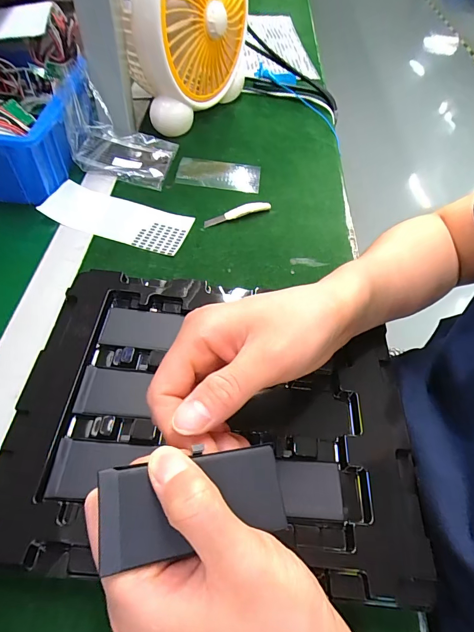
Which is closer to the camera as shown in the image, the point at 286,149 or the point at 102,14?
the point at 102,14

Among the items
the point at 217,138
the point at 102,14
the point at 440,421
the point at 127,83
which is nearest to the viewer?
the point at 440,421

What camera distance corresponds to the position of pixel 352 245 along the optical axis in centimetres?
43.3

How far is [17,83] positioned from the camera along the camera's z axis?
441 millimetres

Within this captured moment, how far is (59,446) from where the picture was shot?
0.245 meters

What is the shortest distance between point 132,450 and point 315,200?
14.60 inches

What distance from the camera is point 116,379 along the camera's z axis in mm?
276

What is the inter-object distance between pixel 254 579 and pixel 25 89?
1.774 ft

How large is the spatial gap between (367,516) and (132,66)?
0.548 m

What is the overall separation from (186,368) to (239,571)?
87mm

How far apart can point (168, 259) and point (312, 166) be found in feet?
0.857

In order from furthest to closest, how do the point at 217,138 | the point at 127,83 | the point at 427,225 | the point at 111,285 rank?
1. the point at 217,138
2. the point at 127,83
3. the point at 427,225
4. the point at 111,285

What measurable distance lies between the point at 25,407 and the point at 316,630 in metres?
0.218

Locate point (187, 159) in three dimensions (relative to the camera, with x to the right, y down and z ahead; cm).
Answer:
(-6.8, -21.5, 50.6)

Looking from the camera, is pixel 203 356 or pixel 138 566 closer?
pixel 138 566

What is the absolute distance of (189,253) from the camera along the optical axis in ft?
1.313

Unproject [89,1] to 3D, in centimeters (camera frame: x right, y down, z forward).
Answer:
(-15.6, -33.3, 38.8)

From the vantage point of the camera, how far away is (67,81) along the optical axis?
16.23 inches

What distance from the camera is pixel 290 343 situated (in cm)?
18.5

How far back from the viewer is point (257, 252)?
1.351 feet

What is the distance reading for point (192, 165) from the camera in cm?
50.7

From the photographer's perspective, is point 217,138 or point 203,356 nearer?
point 203,356

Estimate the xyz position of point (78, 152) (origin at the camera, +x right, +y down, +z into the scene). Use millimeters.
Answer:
(-191, -197, 442)
